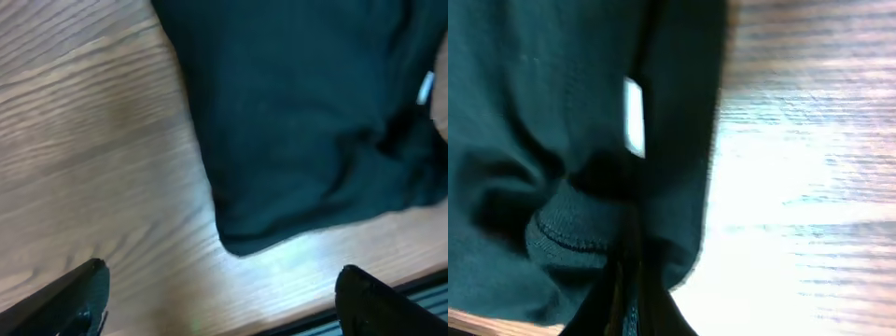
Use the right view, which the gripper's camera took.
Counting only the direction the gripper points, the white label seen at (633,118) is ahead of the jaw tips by 4.8 centimeters.
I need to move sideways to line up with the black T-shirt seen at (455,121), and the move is 8.9 centimeters left.
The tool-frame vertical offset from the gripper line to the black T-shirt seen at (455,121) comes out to 2.8 centimeters up.
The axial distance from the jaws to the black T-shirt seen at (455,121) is 7.7 centimeters.
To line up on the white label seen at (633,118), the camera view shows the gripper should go up.
